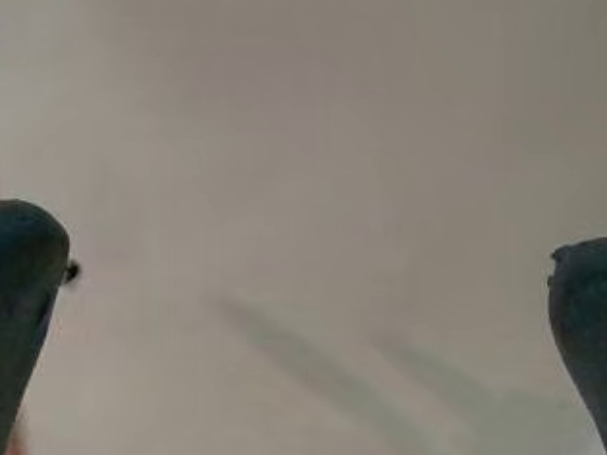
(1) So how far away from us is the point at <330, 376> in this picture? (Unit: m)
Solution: 0.545 m
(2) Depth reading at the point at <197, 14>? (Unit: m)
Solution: 0.326 m
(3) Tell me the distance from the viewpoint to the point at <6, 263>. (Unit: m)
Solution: 0.083 m
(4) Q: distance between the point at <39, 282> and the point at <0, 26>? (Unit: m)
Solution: 0.264 m
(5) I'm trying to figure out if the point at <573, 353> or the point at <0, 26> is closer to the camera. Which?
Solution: The point at <573, 353>
